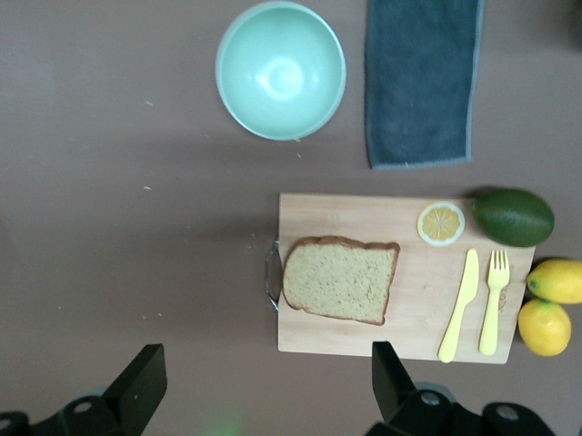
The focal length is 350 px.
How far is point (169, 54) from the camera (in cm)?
41.7
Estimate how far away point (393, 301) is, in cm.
48.4
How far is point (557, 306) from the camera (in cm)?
44.7
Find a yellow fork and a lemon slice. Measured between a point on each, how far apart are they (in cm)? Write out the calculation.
Yellow fork: pixel (497, 279), depth ≈ 45.2 cm
Lemon slice: pixel (441, 222), depth ≈ 44.0 cm
Gap across the image ≈ 10.9 cm
Depth gap = 45.2 - 44.0 = 1.2 cm
Distance = √(gap across the image² + depth gap²) = √(10.9² + 1.2²) = 11.0 cm
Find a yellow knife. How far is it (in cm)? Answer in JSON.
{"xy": [469, 282], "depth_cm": 46.3}
